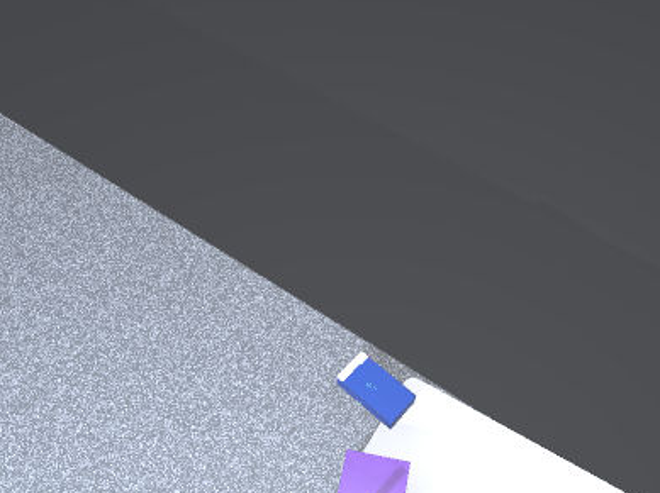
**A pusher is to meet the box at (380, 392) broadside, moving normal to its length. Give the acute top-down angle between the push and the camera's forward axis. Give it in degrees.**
43

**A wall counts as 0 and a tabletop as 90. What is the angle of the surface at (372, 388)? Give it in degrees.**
90

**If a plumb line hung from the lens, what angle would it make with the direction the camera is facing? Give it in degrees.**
32

